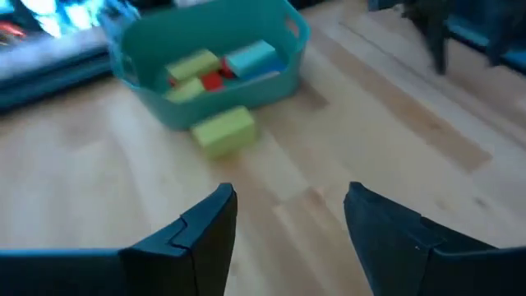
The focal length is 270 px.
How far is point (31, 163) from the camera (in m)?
0.313
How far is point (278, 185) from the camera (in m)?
0.274
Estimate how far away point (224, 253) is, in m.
0.084
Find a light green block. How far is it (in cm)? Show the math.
Pixel: (227, 131)
Endpoints: (199, 144), (254, 120)
Apparent size = sqrt((254 - 199)^2 + (144 - 120)^2) = 60 px
True size: about 6.3 cm
Depth = focal length * true size / apparent size = 270 * 6.3 / 60 = 28.4 cm
